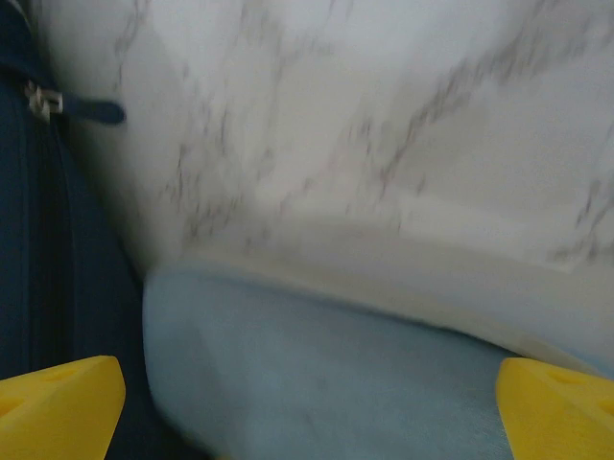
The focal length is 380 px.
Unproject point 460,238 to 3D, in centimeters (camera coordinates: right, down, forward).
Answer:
(4.9, 0.2, 12.0)

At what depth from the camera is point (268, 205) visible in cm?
16.3

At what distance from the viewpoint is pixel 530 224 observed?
0.354 ft

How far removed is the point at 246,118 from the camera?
6.40 inches

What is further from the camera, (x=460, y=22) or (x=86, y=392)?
(x=460, y=22)

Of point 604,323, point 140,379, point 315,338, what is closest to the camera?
point 604,323

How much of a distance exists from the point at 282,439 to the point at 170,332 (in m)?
0.07

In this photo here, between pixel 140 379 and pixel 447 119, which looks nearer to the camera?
pixel 447 119

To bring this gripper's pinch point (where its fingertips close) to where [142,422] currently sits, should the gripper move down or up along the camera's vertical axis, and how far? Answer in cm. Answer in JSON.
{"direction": "down", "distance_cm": 5.1}

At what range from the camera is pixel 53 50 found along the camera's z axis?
249 millimetres

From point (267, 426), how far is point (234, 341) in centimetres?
3.4

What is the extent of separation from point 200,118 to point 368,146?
89 millimetres

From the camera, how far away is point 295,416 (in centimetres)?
13.5

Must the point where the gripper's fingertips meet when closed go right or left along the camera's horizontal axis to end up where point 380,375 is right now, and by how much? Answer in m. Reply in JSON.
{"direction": "right", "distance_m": 0.023}

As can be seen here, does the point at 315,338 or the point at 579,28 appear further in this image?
the point at 315,338

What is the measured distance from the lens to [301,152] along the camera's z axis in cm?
14.9

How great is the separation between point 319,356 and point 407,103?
0.296 ft

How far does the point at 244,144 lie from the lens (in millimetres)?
165

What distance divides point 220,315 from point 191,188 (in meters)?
0.07

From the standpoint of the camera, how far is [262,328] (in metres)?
0.14

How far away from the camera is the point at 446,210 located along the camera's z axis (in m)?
0.12

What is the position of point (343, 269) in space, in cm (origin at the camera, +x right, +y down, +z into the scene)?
(1.4, 1.4, 14.6)

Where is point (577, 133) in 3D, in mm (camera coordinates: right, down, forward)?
(72, -26, 99)

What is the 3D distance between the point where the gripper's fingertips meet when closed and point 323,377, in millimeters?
38

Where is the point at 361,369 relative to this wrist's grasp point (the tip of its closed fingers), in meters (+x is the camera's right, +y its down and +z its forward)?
(0.017, 0.008, 0.029)

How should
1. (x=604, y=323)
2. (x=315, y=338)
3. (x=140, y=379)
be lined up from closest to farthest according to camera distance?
(x=604, y=323)
(x=315, y=338)
(x=140, y=379)

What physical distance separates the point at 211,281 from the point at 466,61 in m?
0.12
